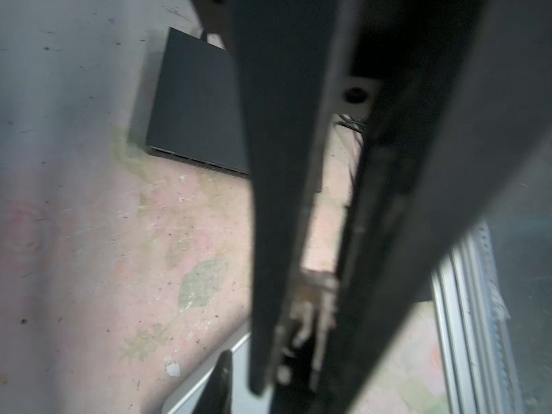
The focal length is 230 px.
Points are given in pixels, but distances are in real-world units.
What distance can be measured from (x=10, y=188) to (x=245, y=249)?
0.585ft

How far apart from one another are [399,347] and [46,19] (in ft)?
1.466

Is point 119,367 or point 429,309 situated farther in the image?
point 429,309

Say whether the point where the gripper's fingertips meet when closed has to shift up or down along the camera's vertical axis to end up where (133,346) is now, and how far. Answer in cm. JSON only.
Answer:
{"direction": "down", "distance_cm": 4.1}

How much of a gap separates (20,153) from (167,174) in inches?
3.93

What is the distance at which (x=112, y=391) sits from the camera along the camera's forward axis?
147 mm

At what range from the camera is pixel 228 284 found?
19.9 cm

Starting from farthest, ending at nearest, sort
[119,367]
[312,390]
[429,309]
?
[429,309], [119,367], [312,390]

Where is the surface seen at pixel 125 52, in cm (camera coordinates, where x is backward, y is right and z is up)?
(-20.2, -13.3, 12.7)

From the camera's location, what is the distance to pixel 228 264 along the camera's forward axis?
202 mm

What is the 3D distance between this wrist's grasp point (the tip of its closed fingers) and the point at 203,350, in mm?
116

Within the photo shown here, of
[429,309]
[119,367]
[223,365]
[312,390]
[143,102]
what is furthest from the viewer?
[429,309]

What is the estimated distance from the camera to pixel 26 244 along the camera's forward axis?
144mm

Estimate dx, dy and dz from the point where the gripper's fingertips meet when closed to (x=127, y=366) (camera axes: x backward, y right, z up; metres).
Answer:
(-0.065, -0.101, -0.053)

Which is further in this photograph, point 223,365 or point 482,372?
point 482,372

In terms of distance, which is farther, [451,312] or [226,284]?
[451,312]

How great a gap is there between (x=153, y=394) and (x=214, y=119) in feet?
0.685

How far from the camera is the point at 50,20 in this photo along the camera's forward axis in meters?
0.181

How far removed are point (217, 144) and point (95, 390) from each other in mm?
194

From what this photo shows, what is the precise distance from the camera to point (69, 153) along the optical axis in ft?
0.548

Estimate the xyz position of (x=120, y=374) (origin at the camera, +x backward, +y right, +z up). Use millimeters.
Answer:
(-151, -114, -115)

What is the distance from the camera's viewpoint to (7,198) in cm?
14.5

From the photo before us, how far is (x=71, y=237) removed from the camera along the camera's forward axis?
157 mm

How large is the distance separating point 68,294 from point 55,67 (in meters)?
0.166

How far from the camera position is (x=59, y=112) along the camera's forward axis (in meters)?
0.170

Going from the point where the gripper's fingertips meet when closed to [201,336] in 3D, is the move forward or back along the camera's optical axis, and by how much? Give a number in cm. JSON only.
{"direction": "forward", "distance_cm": 9.1}

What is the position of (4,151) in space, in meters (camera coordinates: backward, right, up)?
(-0.150, -0.194, 0.038)
